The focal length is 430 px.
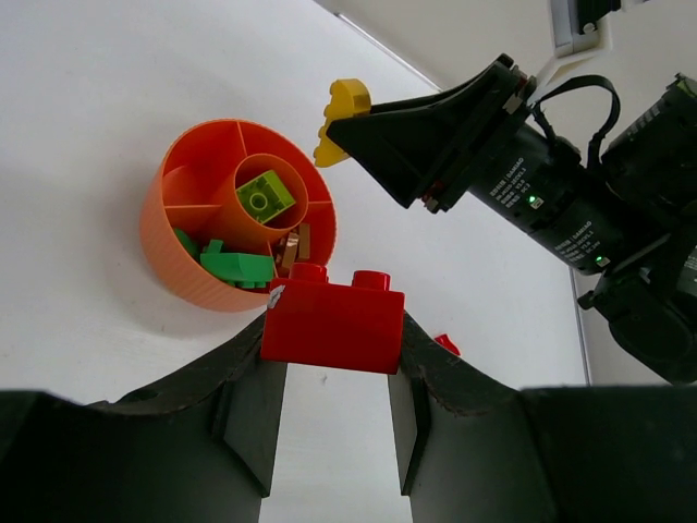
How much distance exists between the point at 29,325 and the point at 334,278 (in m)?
0.278

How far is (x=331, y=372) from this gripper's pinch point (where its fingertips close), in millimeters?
308

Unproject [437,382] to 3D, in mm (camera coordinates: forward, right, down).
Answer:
(79, 16, 21)

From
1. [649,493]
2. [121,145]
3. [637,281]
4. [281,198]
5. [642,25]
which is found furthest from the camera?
[642,25]

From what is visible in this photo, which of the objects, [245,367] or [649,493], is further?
[245,367]

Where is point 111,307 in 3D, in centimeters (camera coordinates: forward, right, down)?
(33.5, -19.0, 3.2)

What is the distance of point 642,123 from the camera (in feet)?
0.752

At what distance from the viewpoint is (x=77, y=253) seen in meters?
0.331

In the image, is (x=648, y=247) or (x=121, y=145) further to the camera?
(x=121, y=145)

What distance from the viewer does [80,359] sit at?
313 millimetres

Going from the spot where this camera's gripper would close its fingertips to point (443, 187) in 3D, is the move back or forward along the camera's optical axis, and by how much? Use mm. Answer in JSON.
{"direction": "forward", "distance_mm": 130}

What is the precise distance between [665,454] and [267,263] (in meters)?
0.292

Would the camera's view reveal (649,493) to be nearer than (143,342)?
Yes

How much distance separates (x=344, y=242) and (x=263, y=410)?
406 millimetres

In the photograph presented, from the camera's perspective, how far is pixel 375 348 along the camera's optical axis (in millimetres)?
104

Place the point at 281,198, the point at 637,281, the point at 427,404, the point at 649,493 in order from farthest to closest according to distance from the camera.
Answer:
the point at 281,198 > the point at 637,281 > the point at 427,404 > the point at 649,493

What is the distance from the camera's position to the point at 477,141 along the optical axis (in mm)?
254

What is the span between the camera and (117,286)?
0.342 metres

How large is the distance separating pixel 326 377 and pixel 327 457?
75mm

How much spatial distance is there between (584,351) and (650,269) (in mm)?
614

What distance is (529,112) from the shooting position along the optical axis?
0.778 ft

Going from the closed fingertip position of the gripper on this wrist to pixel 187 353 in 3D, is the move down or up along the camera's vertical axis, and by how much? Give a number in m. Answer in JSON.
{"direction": "down", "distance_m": 0.057}

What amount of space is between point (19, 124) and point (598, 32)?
40.7 cm

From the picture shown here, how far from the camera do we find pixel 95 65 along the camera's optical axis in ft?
1.250

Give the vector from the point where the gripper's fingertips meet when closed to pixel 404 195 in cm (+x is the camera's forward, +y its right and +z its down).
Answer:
(14.0, 4.2, -6.5)

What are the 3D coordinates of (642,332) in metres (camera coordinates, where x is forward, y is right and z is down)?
(0.256, 0.177, 0.040)

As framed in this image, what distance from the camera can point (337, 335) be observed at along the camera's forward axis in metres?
0.104
